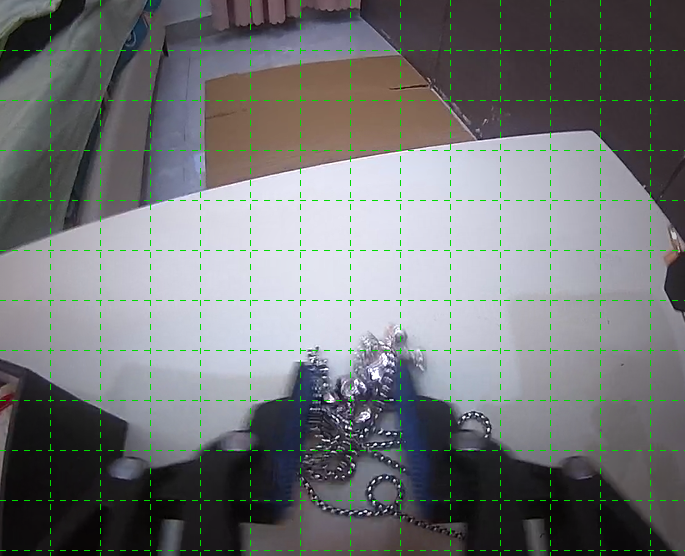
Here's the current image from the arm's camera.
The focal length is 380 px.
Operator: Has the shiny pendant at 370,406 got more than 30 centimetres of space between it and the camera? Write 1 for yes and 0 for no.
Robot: 0
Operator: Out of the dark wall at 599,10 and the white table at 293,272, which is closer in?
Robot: The white table.
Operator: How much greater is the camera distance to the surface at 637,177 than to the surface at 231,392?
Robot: ~35.1 centimetres.
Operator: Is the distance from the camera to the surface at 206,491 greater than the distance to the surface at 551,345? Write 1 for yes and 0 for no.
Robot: 0
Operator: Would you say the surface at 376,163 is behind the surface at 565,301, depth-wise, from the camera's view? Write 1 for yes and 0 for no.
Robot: 1
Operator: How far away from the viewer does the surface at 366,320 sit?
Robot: ~14.4 centimetres.
